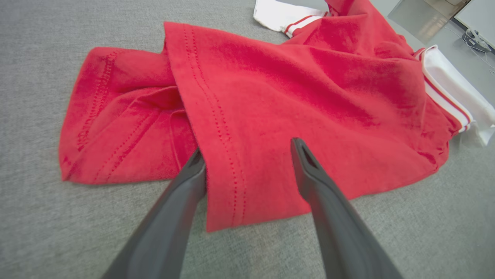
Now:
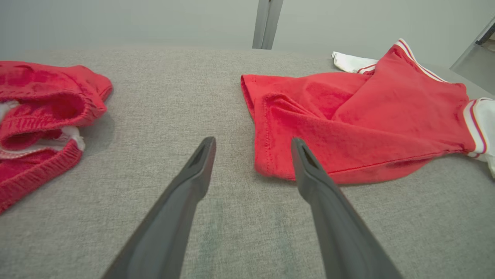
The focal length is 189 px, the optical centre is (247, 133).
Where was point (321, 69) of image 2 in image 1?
[234, 24]
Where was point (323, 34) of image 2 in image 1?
out of view
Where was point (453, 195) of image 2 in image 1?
[400, 225]
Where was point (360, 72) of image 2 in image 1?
[289, 30]
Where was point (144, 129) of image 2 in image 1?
out of view
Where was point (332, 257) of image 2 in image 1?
on the gripper
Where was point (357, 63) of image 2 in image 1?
[286, 15]
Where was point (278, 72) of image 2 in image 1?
[153, 36]
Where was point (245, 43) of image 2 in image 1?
out of view
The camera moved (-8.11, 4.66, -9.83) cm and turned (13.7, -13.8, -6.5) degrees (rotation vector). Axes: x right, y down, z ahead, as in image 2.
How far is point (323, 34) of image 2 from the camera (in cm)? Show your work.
In image 1: out of view, so can't triangulate
Estimated depth ≈ 67.2 cm
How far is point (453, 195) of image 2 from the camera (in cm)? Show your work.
In image 1: (400, 225)
Lens distortion: too large to triangulate
Estimated depth ≈ 18.5 cm
